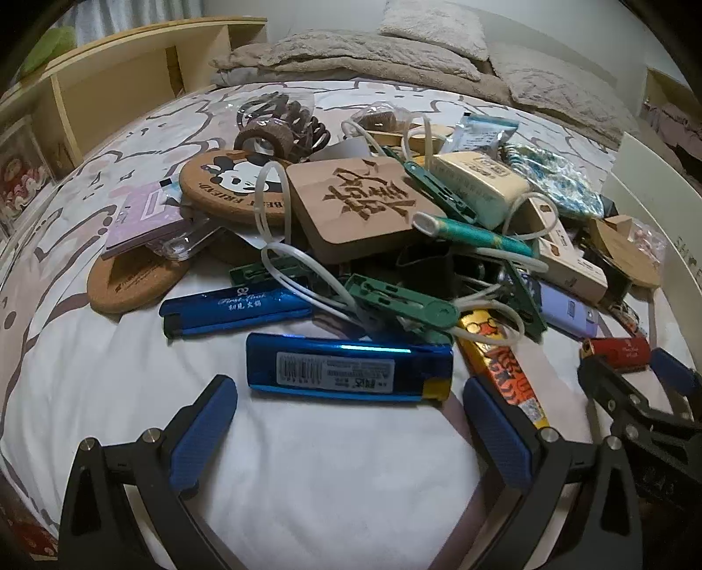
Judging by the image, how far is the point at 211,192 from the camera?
0.118 meters

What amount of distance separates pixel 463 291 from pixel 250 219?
111mm

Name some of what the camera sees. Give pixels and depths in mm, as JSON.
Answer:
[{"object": "bed", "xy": [307, 474], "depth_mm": 82}, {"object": "square wooden coaster", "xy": [364, 206], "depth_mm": 129}, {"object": "blue lighter", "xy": [349, 373], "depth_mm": 97}, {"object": "round cork coaster", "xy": [233, 184], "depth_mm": 131}, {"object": "orange lighter", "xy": [500, 364], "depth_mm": 102}]

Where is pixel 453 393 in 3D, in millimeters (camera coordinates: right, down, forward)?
(43, 39, 102)

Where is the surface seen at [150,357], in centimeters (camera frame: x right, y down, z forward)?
(-9.7, 2.8, 10.5)

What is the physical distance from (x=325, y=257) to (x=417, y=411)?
0.075 metres

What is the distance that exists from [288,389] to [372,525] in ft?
0.201

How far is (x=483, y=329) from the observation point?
113mm

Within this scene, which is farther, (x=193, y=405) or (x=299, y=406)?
(x=299, y=406)

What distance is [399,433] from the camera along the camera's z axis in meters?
0.092

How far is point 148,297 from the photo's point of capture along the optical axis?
0.121 m

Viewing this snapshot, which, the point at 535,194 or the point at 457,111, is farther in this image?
the point at 457,111

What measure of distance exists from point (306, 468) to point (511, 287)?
0.124 meters

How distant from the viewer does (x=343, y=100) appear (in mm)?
425

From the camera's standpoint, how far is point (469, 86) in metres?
0.536

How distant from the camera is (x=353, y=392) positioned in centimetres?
9.7

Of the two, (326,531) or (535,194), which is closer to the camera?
(326,531)

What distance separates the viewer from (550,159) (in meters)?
0.174
